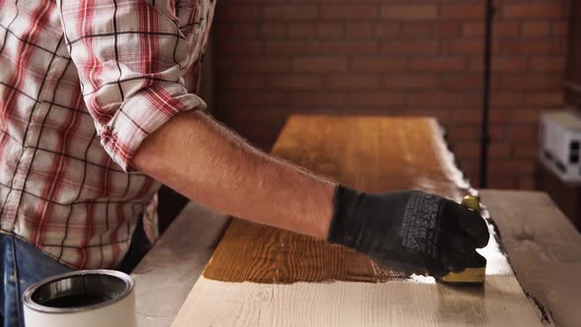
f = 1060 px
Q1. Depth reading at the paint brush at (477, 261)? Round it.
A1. roughly 1.3 m

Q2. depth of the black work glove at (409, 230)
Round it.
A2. roughly 1.3 m

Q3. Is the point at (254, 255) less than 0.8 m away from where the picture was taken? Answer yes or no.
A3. no

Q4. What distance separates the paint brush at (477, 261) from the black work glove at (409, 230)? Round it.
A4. roughly 0.1 m

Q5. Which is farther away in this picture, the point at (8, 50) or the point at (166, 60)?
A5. the point at (8, 50)

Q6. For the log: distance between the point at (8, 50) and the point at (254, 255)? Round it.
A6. roughly 0.4 m

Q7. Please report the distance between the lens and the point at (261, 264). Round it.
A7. roughly 1.5 m

